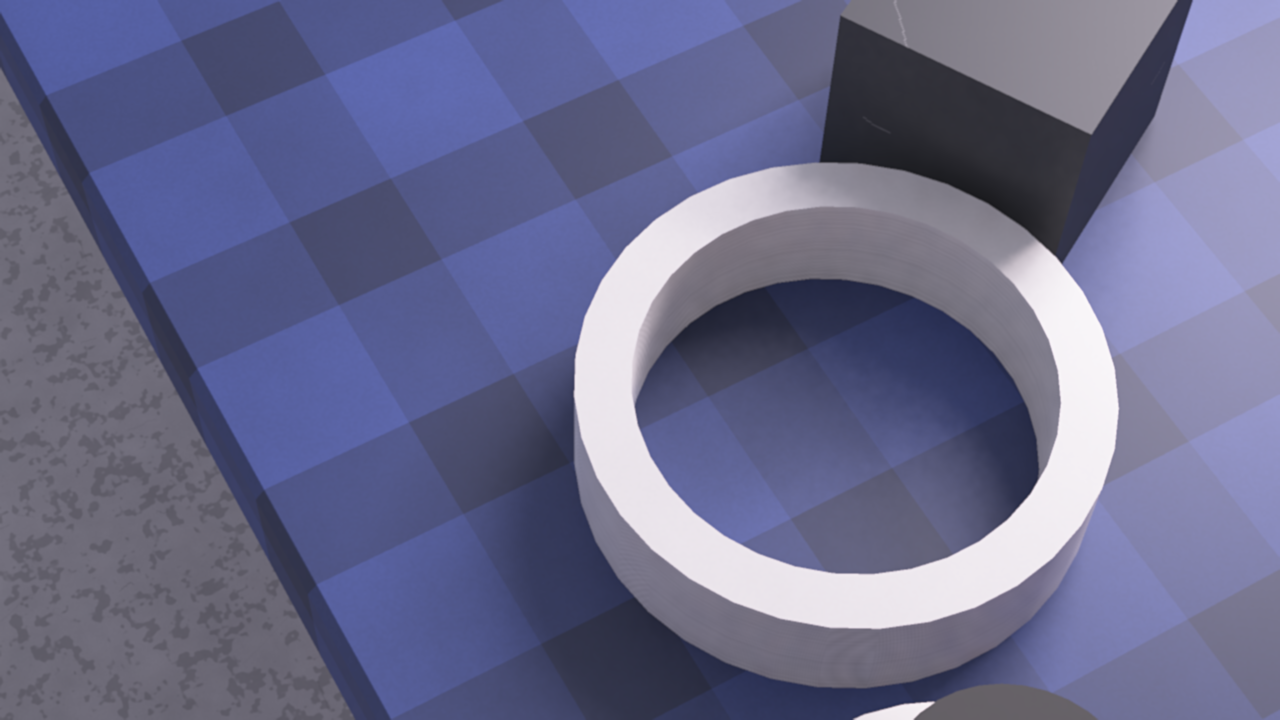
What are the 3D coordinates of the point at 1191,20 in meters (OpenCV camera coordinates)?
(0.115, -0.071, 0.509)

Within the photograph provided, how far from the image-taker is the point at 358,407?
455mm

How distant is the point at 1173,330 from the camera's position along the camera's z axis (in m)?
0.47

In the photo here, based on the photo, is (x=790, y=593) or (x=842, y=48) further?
(x=842, y=48)

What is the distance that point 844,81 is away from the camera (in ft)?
1.50

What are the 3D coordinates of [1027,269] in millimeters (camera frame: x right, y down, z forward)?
(71, -16, 446)

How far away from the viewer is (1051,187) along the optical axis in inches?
17.58

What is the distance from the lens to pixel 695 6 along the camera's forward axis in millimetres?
508

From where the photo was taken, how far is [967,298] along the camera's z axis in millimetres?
460

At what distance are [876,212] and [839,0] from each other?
0.244ft

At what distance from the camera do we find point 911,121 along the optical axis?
454 mm

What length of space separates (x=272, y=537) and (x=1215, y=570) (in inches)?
6.74

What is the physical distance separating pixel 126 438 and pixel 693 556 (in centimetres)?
107.6

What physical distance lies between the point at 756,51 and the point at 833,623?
0.469 ft

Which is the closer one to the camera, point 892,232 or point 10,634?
point 892,232

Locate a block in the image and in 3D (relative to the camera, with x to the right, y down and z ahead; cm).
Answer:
[1003,98], at (6.5, -4.6, 43.5)

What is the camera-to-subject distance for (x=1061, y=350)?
437 mm

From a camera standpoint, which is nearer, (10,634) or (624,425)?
(624,425)
